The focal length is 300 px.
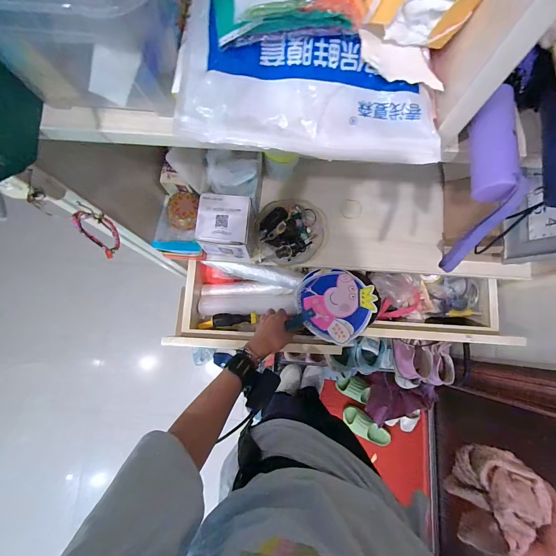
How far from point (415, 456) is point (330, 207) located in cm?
147.3

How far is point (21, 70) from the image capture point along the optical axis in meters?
0.25

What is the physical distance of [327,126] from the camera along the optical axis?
0.24m

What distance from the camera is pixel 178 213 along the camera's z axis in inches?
23.71

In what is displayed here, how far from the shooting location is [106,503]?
0.822ft

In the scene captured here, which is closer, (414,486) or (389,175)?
(389,175)

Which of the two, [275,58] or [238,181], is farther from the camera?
[238,181]

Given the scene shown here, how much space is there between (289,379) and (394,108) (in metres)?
1.20

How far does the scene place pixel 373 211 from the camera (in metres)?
0.68

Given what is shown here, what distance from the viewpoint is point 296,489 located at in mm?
365

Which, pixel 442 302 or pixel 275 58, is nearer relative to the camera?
pixel 275 58

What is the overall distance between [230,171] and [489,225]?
0.43m

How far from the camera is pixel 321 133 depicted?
0.24 metres

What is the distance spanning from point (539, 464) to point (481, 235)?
0.78 m

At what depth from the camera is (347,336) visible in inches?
25.26

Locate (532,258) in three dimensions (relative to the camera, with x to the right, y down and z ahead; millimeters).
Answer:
(472, -36, 562)

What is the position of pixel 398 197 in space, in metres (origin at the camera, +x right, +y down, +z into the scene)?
(0.269, -0.180, 0.679)

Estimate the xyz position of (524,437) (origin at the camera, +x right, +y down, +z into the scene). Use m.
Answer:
(0.603, 0.389, 0.742)

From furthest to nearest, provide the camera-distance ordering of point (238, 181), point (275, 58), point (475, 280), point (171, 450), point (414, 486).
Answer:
point (414, 486) → point (475, 280) → point (238, 181) → point (171, 450) → point (275, 58)

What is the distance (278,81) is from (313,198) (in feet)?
1.53

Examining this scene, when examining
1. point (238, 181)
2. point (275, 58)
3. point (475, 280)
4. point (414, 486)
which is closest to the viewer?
point (275, 58)

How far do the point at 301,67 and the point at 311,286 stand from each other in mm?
500

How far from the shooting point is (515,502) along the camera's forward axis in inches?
13.98
